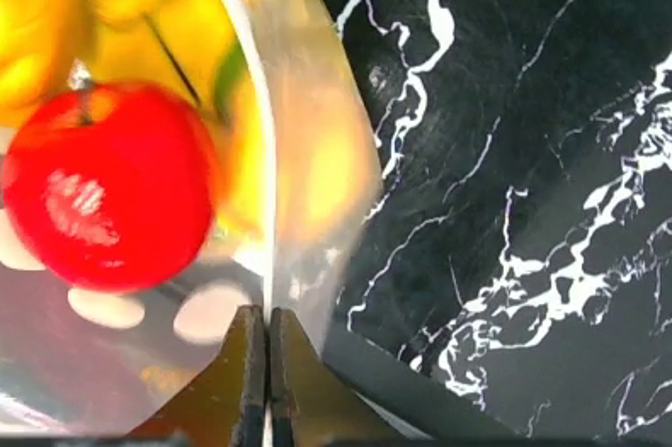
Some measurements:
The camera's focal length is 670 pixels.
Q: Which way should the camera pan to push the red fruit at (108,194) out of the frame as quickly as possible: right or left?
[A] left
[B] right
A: B
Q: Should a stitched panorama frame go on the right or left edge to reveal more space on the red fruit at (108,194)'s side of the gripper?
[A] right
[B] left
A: B
